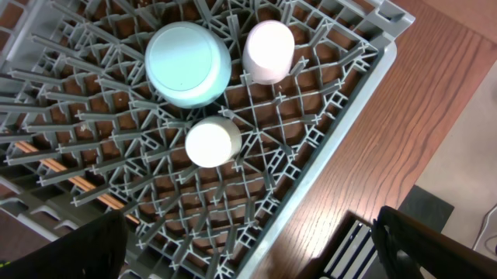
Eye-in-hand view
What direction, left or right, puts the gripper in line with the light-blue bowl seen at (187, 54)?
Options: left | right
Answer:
left
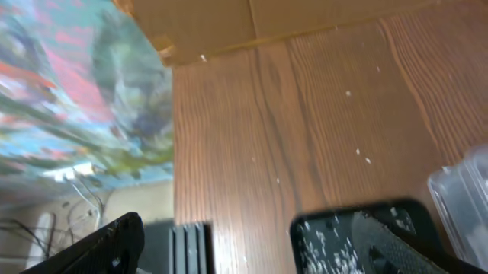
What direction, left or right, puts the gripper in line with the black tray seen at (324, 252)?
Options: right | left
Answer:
right
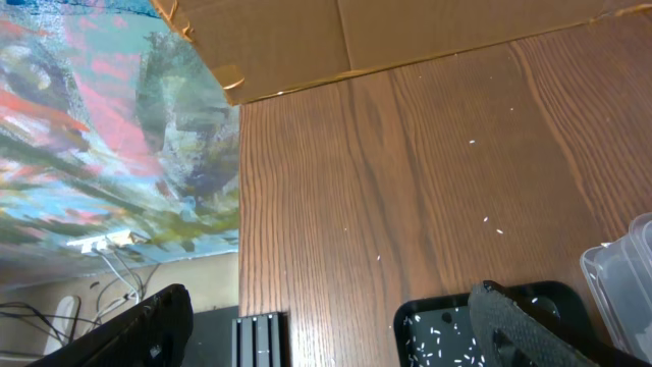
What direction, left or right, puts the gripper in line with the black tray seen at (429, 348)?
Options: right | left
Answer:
right
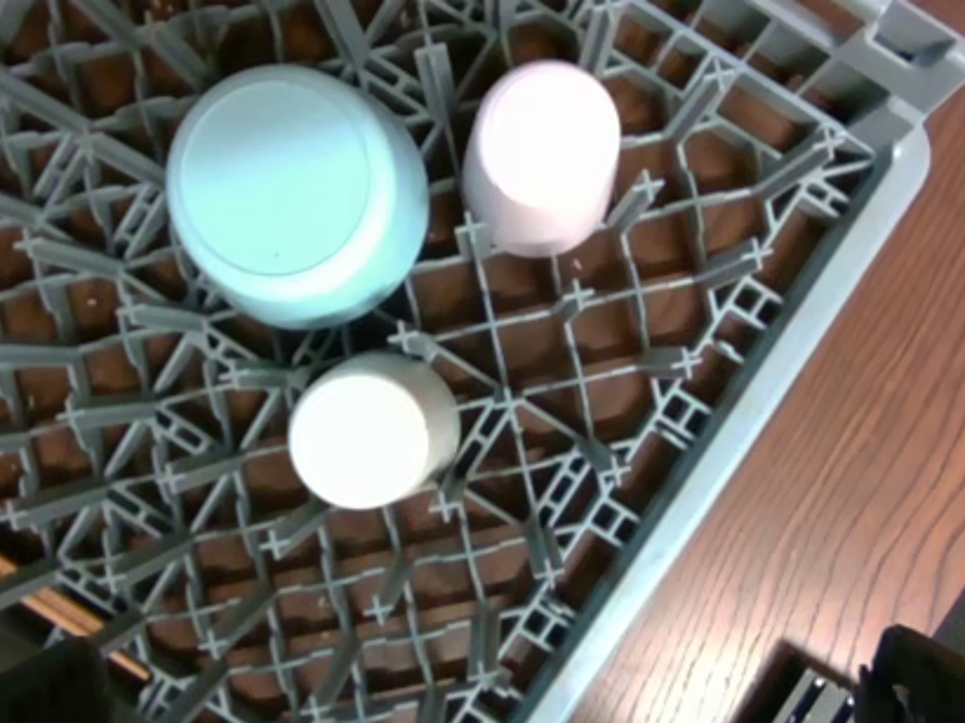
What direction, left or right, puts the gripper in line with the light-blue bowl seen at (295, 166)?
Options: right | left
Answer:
left
